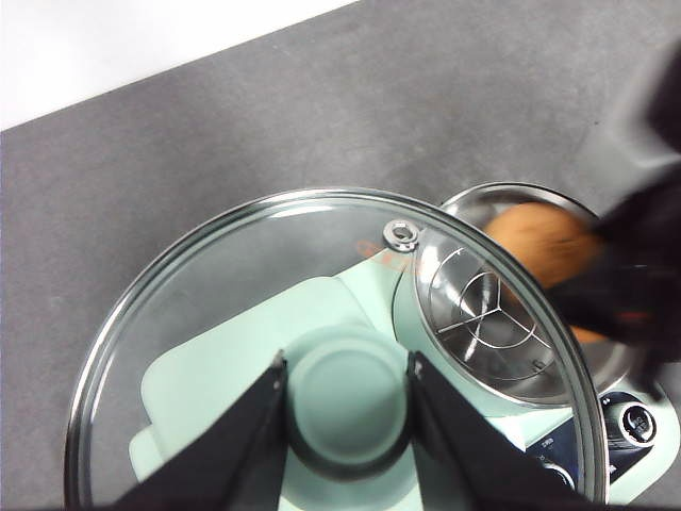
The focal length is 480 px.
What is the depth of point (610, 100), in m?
0.574
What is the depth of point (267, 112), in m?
0.527
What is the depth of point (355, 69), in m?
0.560
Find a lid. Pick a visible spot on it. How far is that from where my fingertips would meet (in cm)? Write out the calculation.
Where the fingertips would meet: pixel (352, 372), depth ≈ 12.3 cm
Lid: pixel (176, 377), depth ≈ 33.3 cm
Ahead = object depth - fingertip depth = 33.3 - 12.3 = 21.0 cm
Right of the fingertips ≈ -11.9 cm
Down from the fingertips ≈ 5.4 cm
Distance = √(ahead² + right² + down²) = √(21.0² + (-11.9)² + 5.4²) = 24.7 cm
